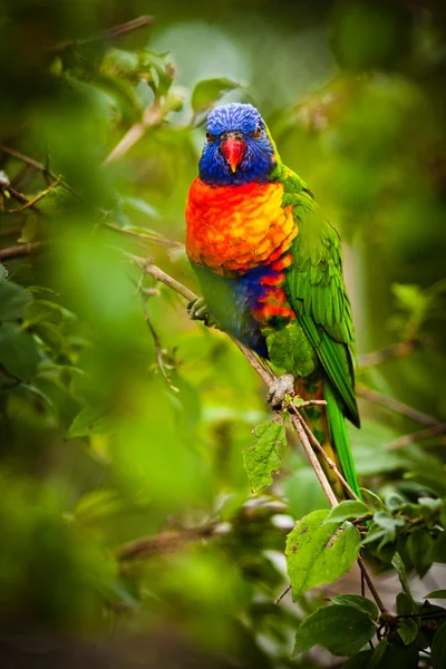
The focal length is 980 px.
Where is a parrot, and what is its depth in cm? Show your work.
Position in the image: (275, 277)
Endpoints: (212, 109), (356, 494)
Size in the image = √((356 - 212)² + (494 - 109)²) = 411 px
Real size ≈ 28.4 cm
Depth = focal length × real size / size in the image = 980 × 28.4 / 411 = 67.7 cm
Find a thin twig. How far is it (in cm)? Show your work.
Position in the image: (268, 380)
Endpoints: (127, 253), (385, 608)
Size in the image = √((385 - 127)² + (608 - 253)²) = 439 px
Real size ≈ 26.3 cm
Depth = focal length × real size / size in the image = 980 × 26.3 / 439 = 58.7 cm
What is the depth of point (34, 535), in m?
0.68
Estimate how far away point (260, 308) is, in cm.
68.1
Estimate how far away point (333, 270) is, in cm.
69.5
